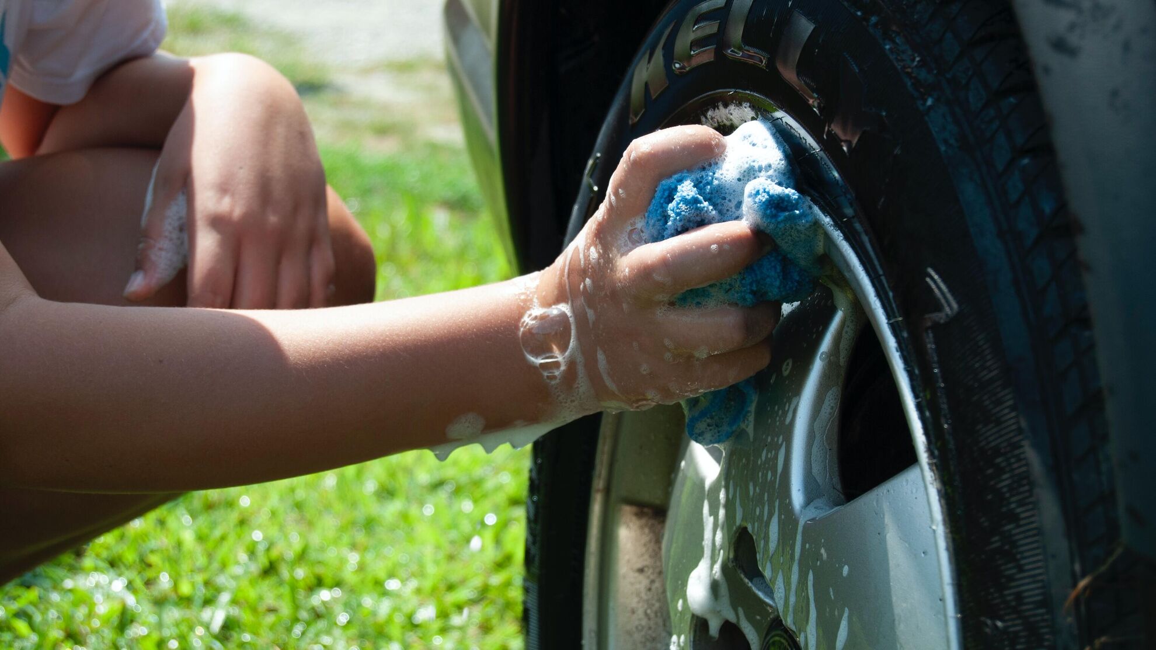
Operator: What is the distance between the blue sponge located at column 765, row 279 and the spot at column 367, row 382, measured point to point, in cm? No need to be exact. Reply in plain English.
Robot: Just about 14 cm.
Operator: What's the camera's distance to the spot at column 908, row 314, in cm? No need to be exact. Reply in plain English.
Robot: Looks like 48 cm.
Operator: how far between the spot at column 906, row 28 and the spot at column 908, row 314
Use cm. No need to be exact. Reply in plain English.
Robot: 8 cm
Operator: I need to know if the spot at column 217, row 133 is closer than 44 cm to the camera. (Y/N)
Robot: N
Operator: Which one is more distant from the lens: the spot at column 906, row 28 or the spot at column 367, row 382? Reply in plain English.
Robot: The more distant is the spot at column 367, row 382.
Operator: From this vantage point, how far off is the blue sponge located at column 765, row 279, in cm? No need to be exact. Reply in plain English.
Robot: Close to 54 cm.
